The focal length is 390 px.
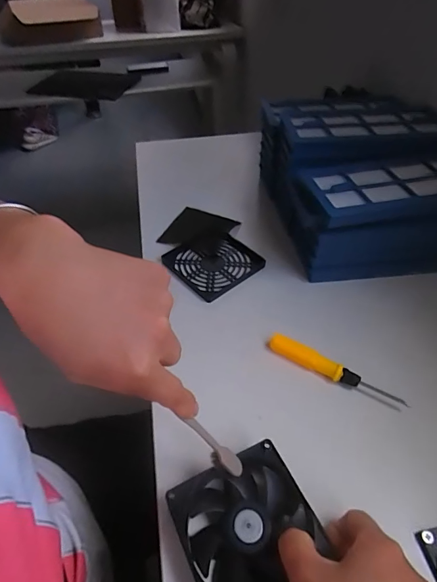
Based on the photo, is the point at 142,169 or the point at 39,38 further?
the point at 39,38

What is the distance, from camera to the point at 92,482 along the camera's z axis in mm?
622

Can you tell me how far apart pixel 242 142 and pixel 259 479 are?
1.923 feet

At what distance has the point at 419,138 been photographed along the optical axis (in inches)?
18.33

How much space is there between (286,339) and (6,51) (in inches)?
53.19

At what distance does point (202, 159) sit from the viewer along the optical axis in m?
0.71

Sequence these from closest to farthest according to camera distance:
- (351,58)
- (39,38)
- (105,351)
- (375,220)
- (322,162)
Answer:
1. (105,351)
2. (375,220)
3. (322,162)
4. (39,38)
5. (351,58)

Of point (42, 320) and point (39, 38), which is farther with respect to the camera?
point (39, 38)

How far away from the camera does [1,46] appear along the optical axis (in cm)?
119.5

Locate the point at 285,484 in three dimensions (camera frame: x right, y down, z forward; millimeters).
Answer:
(52, 149, 316)

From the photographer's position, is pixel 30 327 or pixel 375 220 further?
pixel 375 220

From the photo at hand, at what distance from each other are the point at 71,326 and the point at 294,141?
36.9 centimetres

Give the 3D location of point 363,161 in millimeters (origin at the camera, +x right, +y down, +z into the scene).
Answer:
(170, -153, 458)

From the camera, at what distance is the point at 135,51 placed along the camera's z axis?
4.551 ft

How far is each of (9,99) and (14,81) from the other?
0.224 ft

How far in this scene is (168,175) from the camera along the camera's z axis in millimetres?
681

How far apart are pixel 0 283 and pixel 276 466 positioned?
0.24 metres

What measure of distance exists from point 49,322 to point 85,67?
1512mm

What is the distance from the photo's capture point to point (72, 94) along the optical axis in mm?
1348

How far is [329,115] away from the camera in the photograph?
518 mm

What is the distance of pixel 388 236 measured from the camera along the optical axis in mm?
445

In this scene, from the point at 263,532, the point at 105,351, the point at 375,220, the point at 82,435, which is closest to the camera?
the point at 105,351

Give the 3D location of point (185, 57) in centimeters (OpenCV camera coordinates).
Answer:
(-12.8, -91.5, 148.6)
